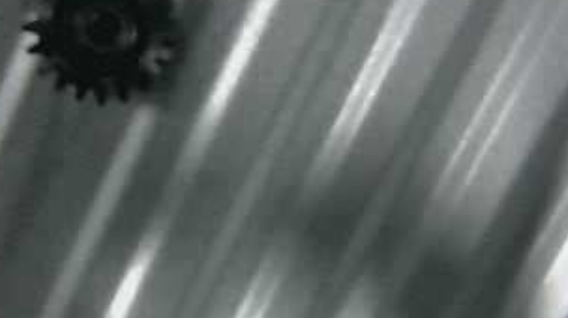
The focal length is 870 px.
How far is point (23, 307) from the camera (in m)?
0.14
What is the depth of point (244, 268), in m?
0.14
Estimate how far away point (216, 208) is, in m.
0.14
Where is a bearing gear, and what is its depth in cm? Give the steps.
Location: (105, 27)
Edges: (25, 27), (175, 27)
Size in the image = 175 - 25 = 150 px
True size ≈ 2.1 cm
Depth = focal length * true size / size in the image = 870 * 2.1 / 150 = 12.2 cm
